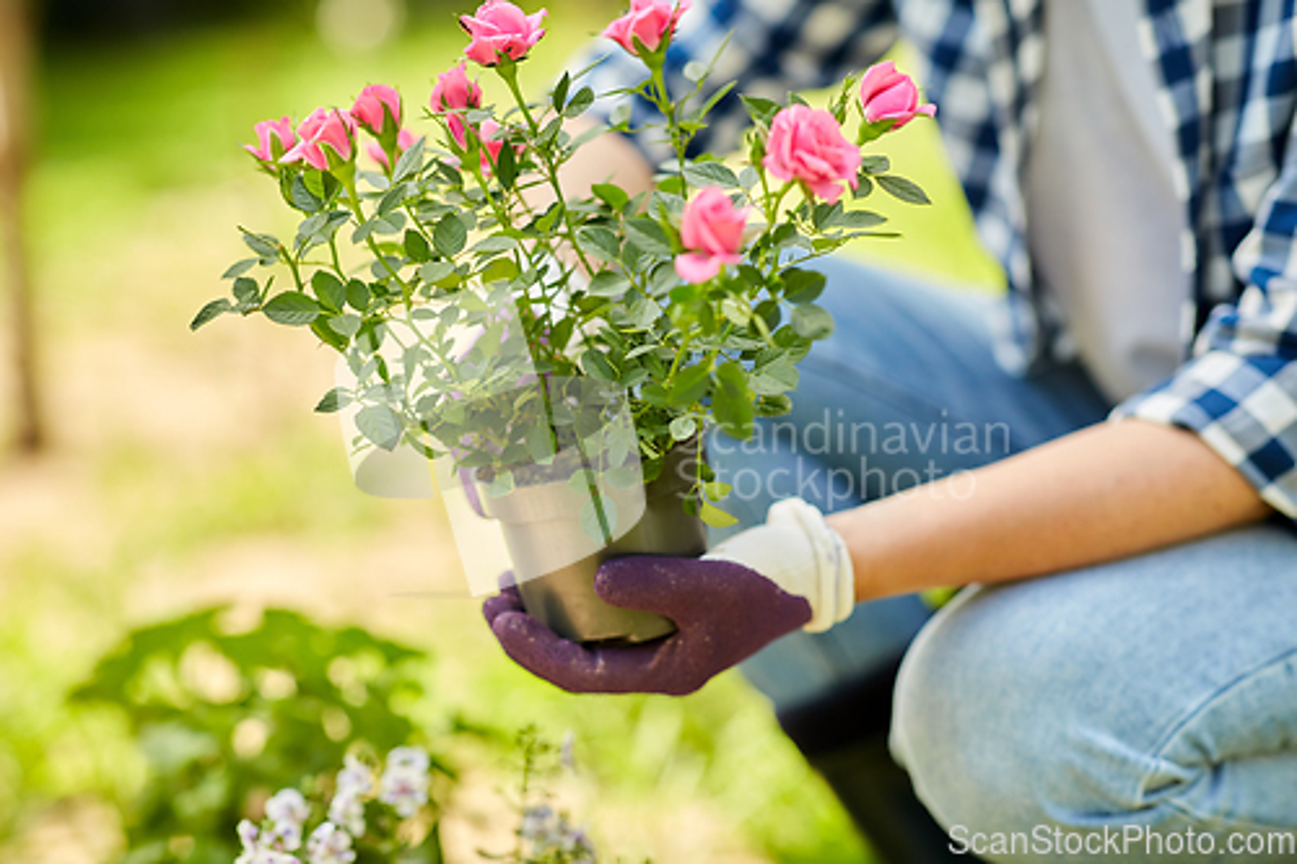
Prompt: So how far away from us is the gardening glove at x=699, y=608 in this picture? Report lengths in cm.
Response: 86.0 centimetres

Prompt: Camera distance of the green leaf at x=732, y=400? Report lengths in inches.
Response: 28.5 inches

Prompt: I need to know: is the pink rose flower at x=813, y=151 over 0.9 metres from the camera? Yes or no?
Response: No

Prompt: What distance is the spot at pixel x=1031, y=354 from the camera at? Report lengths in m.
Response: 1.216 metres

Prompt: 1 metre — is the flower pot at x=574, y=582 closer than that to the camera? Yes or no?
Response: Yes

